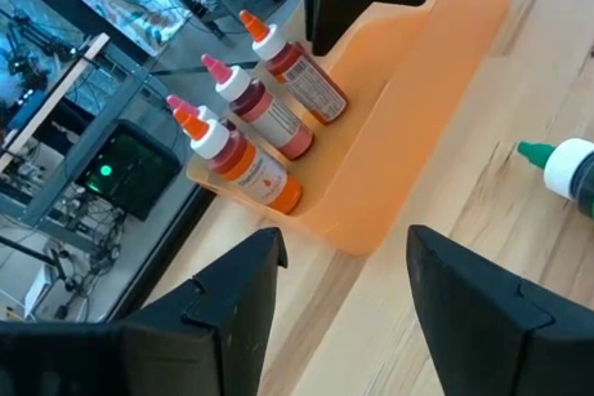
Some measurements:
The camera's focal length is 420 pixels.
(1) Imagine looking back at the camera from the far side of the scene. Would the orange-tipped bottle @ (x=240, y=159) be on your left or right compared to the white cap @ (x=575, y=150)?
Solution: right
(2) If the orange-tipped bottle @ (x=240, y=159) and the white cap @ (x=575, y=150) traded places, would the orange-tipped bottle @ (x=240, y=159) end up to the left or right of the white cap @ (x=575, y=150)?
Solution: right
